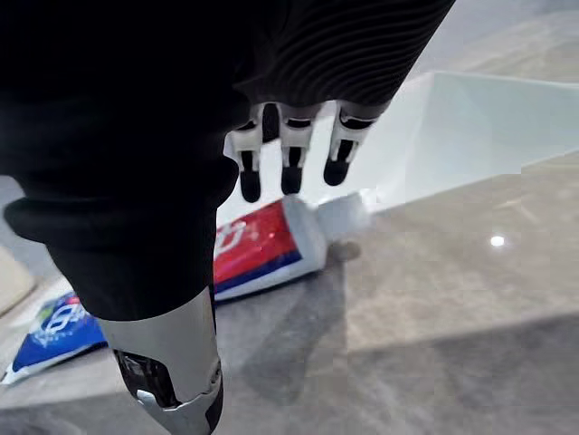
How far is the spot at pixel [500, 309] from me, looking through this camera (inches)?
2.8 in.

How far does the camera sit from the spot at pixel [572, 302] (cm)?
6.4 cm.

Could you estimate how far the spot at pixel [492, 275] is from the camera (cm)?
8.1 cm.

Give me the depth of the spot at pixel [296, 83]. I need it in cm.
8.6 cm.

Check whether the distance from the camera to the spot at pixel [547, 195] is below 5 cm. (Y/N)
N.

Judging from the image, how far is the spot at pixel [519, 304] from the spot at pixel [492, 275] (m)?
0.013 m.

